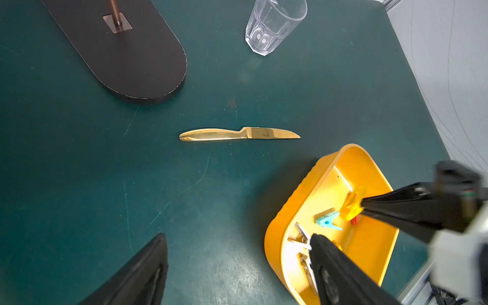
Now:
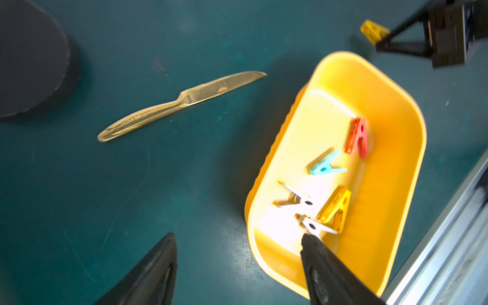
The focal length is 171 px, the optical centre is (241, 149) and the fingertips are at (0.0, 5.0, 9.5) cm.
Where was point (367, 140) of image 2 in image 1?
[358, 212]
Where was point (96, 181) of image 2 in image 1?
[165, 168]
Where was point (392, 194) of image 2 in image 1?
[373, 259]
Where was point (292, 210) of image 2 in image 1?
[298, 248]
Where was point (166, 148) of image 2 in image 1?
[221, 163]
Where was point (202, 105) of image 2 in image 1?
[254, 142]
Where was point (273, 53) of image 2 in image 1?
[306, 125]
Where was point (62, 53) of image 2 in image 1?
[181, 72]
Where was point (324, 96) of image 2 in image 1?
[335, 168]
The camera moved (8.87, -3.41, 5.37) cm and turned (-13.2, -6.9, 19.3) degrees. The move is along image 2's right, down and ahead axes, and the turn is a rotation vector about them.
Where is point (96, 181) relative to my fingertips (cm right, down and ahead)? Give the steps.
In image 1: (165, 168)
Lens distortion: small
With the camera's turn undone = (165, 168) rotated by (13.2, 6.9, -19.3) degrees = (193, 149)
Parallax in x = 193 - 96 = 97 px
Pixels from centre = 193 - 241 = -48 px
Depth = (focal length * move right - pixels from centre * move ahead) / parallax = (171 * 8.87 - (-48) * 5.37) / 97 = (1516.77 - (-257.76)) / 97 = 1774.53 / 97 = 18.3 cm
Right of the camera = (x - centre x) * depth / focal length = (96 - 241) * 18.3 / 171 = -15.5 cm
Down from the camera = (y - centre y) * depth / focal length = (181 - 149) * 18.3 / 171 = 3.4 cm
From the fingertips = (right, down, depth) - fingertips = (-15.5, 3.4, 18.3) - (0.0, 5.0, 9.5) = (-15.5, -1.6, 8.8) cm
Between the fingers? no
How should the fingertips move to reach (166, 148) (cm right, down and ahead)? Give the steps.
In image 1: (221, 163)
Lens distortion: small
With the camera's turn undone = (221, 163) rotated by (13.2, 6.9, -19.3) degrees = (240, 127)
Parallax in x = 240 - 166 = 74 px
Pixels from centre = 240 - 241 = -1 px
Depth = (focal length * move right - pixels from centre * move ahead) / parallax = (171 * 8.87 - (-1) * 5.37) / 74 = (1516.77 - (-5.37)) / 74 = 1522.14 / 74 = 20.6 cm
Right of the camera = (x - centre x) * depth / focal length = (166 - 241) * 20.6 / 171 = -9.0 cm
Down from the camera = (y - centre y) * depth / focal length = (148 - 149) * 20.6 / 171 = -0.1 cm
From the fingertips = (right, down, depth) - fingertips = (-9.0, -0.1, 20.6) - (0.0, 5.0, 9.5) = (-9.0, -5.1, 11.1) cm
Between the fingers? no
